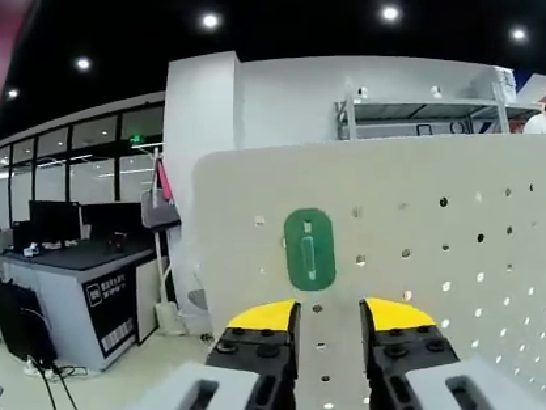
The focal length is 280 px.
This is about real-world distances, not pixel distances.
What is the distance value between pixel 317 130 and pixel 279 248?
2.56 metres

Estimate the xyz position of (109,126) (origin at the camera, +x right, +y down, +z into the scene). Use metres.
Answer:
(-2.346, -0.985, 3.286)

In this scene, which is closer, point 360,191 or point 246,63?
point 360,191

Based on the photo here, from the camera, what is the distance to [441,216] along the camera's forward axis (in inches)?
5.32

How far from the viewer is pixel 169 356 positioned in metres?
1.77

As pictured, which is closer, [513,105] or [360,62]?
[513,105]

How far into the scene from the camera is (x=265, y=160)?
0.15 meters

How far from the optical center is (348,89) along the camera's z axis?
73.78 inches

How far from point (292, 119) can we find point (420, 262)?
2600 millimetres

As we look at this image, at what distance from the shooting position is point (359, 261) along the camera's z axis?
14.2 cm

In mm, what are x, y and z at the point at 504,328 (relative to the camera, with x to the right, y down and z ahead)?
(155, 96, 130)

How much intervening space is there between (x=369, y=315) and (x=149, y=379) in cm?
194.2

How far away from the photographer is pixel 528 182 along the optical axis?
126 mm

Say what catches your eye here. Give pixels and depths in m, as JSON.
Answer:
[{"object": "green oblong hook assembly", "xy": [309, 249], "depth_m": 0.145}, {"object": "white perforated metal mounting plate", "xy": [489, 231], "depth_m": 0.131}]

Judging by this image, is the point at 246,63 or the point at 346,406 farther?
the point at 246,63

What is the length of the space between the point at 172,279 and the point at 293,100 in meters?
2.07

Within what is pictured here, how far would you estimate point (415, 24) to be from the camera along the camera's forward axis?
2.23 m

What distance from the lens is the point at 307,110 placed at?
8.467ft
